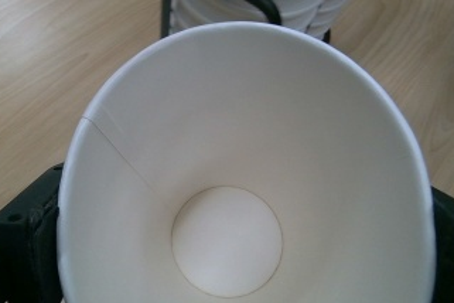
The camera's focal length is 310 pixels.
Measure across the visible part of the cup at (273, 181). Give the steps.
Actual size ≈ 8.7 cm
Opposite edges: (61, 181), (427, 181)
Size in pixels = 427 - 61 = 366 px
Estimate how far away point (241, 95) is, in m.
0.099
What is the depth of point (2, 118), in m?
0.234
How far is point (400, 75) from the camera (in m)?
0.306
